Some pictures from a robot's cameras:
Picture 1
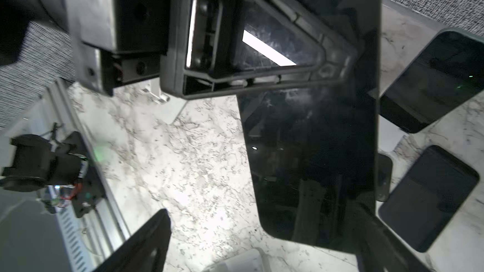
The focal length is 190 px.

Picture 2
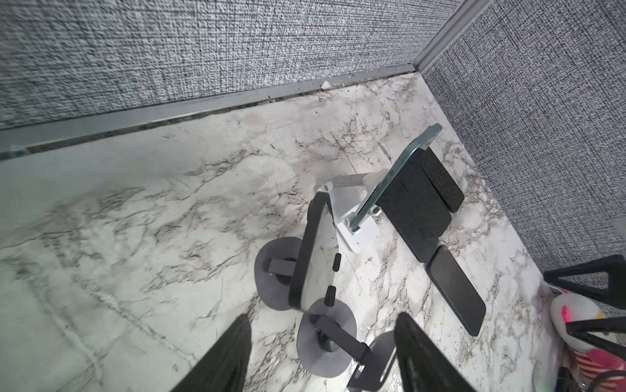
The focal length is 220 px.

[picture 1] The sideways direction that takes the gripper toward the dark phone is right.
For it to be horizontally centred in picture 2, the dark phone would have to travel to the left.
